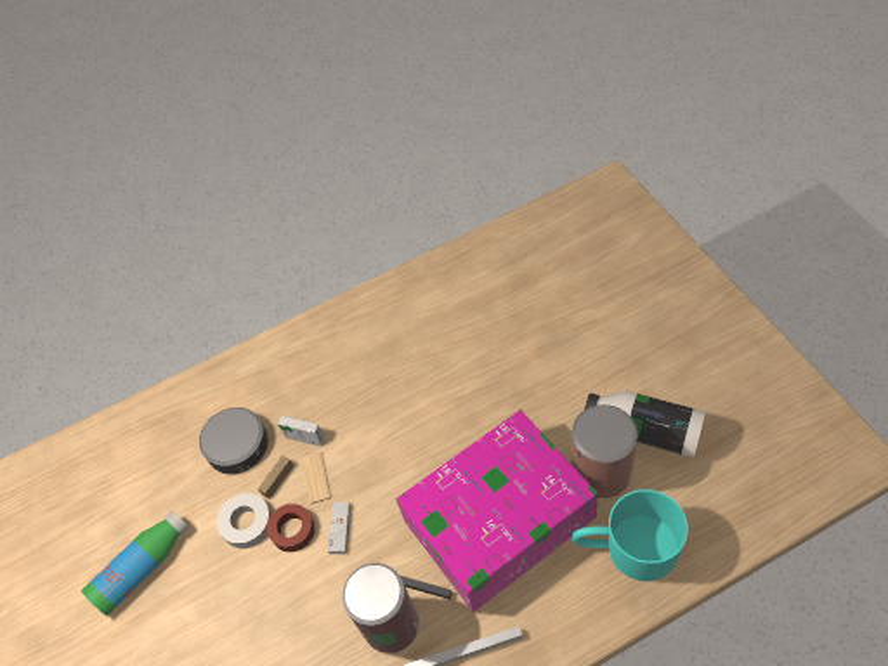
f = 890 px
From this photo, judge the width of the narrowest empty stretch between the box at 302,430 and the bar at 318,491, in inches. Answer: Approx. 0.4 in.
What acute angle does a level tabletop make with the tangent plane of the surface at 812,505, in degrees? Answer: Approx. 0°.
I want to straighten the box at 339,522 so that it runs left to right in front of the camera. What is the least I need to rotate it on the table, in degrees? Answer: Approx. 88°.
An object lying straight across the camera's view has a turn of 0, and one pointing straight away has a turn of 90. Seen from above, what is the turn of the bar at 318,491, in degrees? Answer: Approx. 75°.
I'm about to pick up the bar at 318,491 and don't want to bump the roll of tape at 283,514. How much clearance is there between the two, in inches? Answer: Approx. 0.5 in.
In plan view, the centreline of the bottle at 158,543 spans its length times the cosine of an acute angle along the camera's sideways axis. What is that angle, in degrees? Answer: Approx. 49°.
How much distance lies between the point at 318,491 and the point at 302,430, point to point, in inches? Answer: Approx. 3.1 in.
